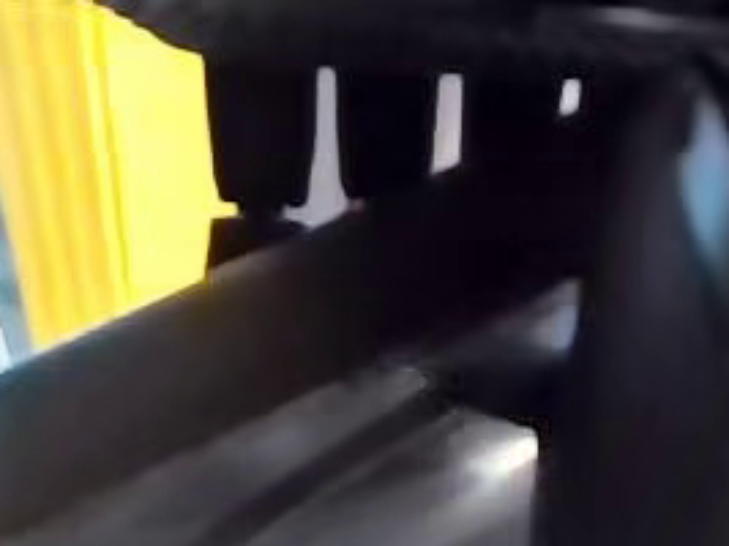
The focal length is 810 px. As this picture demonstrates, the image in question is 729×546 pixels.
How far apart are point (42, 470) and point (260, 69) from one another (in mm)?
59

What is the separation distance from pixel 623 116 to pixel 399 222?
0.029 meters

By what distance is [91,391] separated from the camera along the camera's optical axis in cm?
9.1

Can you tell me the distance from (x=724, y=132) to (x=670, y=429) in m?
0.022

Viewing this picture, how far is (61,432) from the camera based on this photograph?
8.9cm

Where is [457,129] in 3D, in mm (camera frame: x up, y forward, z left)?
(22, 121, -14)

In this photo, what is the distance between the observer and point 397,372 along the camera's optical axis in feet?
0.273

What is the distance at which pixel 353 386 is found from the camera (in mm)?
83

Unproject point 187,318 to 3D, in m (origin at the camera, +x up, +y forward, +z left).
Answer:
(-0.005, 0.094, 0.019)

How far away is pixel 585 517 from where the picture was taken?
0.072 meters

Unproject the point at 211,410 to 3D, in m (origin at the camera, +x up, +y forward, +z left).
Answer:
(-0.014, 0.085, 0.015)

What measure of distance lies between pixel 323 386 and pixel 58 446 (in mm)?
28

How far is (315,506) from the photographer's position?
0.288 feet

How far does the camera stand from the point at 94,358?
9.3 cm

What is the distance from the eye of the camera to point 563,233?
0.285 feet

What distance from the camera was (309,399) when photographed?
8.3cm

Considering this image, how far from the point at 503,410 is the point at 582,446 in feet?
0.050
